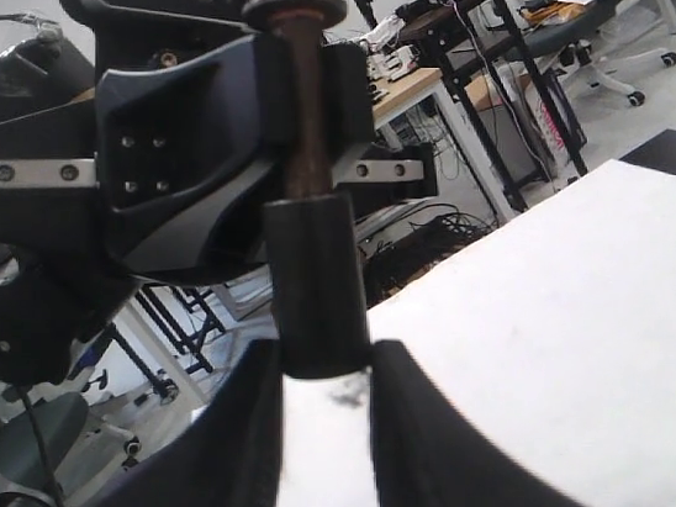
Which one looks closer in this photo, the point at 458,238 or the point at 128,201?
the point at 128,201

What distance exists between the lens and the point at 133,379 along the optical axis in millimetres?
2824

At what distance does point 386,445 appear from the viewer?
0.100 m

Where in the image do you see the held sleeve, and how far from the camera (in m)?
[317, 284], 0.111 m

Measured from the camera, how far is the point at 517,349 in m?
0.534

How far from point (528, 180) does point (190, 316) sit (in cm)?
172.6

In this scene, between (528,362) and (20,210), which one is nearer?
(20,210)

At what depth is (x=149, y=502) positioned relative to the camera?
67 millimetres

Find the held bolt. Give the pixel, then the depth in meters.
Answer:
[310, 106], 0.112 meters

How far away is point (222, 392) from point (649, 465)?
1.209 feet

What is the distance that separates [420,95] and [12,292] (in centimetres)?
162.2

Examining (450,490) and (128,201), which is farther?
(128,201)

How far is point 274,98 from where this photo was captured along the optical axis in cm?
10.9

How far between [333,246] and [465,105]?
1985 millimetres

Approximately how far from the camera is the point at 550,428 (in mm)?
445

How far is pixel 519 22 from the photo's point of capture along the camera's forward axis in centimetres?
285.6

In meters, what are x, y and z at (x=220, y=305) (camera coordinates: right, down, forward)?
(-0.641, 0.280, 3.310)

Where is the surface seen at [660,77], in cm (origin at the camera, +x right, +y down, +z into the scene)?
(141.2, -77.4, 265.3)

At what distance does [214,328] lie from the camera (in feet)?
9.897
